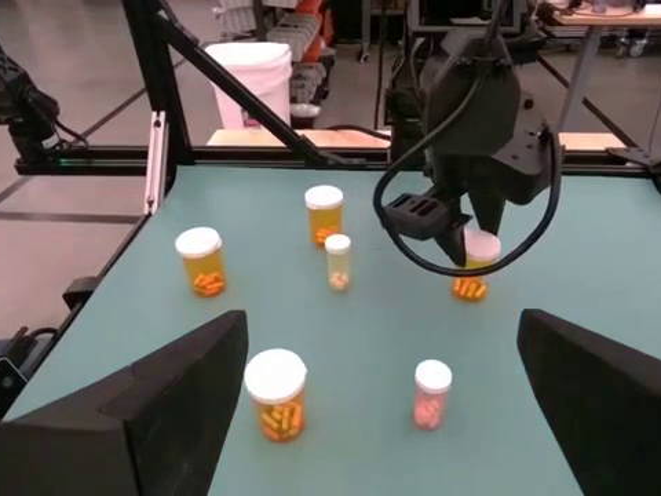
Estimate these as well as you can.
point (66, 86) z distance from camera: 355.9 cm.
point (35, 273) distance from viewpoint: 187.3 cm.
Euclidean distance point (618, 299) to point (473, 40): 34.5 cm.
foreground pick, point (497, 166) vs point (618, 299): Point (497, 166).
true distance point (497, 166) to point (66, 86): 409.8 cm.
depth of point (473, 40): 26.9 cm.
